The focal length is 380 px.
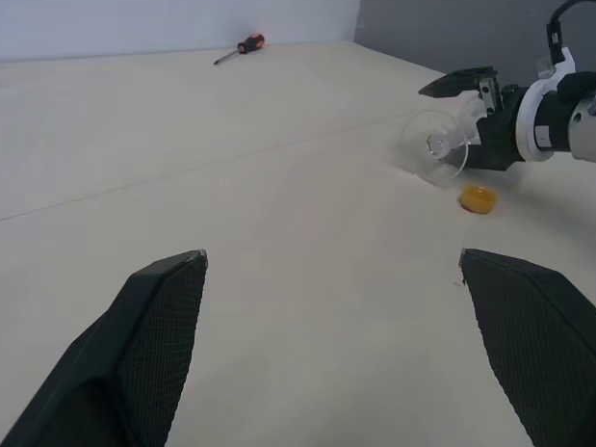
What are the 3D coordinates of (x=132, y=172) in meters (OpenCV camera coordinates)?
(-0.139, -0.042, 0.319)

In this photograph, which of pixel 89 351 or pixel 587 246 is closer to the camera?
pixel 89 351

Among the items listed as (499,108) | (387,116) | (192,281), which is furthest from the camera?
(387,116)

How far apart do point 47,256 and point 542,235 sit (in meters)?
0.365

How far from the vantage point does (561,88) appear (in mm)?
296

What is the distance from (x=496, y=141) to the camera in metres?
0.340

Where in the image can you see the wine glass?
(438, 148)

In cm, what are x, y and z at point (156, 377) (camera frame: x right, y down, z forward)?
(-2.6, 2.8, 7.0)

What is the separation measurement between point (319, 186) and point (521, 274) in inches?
10.47

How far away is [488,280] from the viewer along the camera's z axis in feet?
0.290

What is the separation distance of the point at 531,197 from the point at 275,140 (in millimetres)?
258

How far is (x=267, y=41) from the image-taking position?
0.757 meters

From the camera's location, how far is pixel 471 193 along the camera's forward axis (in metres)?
0.330

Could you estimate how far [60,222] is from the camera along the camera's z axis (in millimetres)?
260

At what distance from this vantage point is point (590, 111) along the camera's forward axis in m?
0.277

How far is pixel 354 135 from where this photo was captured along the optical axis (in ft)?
1.417

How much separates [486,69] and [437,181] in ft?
0.345

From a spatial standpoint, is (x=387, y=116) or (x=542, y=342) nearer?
(x=542, y=342)
